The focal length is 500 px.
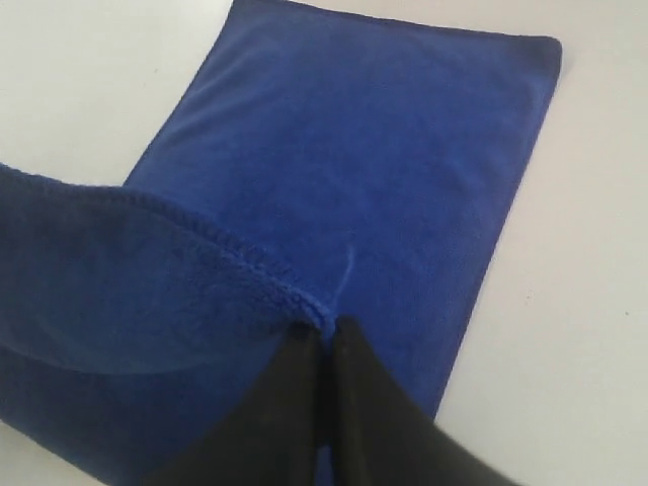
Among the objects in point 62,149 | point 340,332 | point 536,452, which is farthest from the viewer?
point 62,149

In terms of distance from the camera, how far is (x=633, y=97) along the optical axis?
1.167 ft

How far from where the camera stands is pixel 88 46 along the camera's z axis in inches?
20.04

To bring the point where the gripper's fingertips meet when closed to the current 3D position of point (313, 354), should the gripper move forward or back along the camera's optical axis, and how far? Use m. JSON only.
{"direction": "back", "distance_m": 0.024}

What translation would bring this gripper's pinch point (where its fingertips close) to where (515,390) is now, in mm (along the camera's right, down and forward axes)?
(114, 68, 176)

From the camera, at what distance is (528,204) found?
34.1 cm

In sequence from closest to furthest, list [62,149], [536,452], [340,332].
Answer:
1. [340,332]
2. [536,452]
3. [62,149]

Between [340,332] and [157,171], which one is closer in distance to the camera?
[340,332]

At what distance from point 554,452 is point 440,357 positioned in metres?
0.077

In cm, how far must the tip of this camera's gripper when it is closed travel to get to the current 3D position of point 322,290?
22.6

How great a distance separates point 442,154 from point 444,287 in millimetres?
100

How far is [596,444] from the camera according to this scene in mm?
276

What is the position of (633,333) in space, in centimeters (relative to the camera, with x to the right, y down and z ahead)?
(18.1, 6.5, 29.5)

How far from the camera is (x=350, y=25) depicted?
43.7 centimetres

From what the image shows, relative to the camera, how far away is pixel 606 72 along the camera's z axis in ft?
1.209

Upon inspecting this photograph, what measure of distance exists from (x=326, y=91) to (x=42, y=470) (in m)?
0.345

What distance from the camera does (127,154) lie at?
43.9 cm

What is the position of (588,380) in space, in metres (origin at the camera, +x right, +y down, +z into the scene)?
(0.153, 0.091, 0.290)

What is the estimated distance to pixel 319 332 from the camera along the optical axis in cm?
10.5

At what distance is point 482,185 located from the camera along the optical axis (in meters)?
0.350

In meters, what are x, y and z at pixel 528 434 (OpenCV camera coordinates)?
(0.116, 0.121, 0.286)

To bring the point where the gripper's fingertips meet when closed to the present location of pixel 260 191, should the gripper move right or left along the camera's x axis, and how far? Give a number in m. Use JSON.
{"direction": "left", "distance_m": 0.048}

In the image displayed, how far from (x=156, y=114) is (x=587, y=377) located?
1.275 ft

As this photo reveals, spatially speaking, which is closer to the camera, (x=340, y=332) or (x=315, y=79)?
(x=340, y=332)

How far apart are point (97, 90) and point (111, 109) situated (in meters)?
0.033

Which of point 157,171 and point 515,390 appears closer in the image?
point 515,390

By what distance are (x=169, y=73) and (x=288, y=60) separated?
0.381ft
